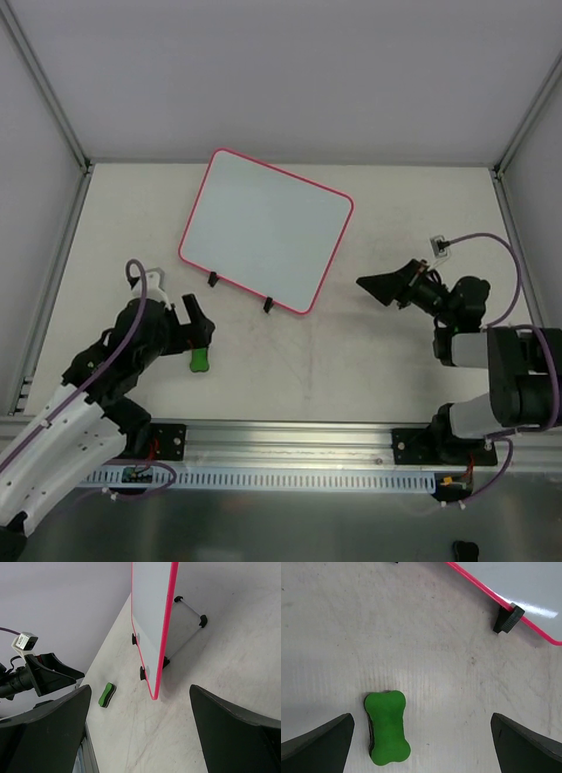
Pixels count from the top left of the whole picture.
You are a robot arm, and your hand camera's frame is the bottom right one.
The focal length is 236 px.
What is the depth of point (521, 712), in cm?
31.8
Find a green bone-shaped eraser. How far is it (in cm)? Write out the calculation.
Location: (387, 728)
Edge pixels: (383, 691), (391, 762)
Size in pixels = √((391 − 383)² + (762 − 691)²) = 71 px
Physical size ≈ 7.1 cm
Depth = focal length × physical size / size in pixels = 236 × 7.1 / 71 = 23.6 cm
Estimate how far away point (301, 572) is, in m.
0.216
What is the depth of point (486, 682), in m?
0.296
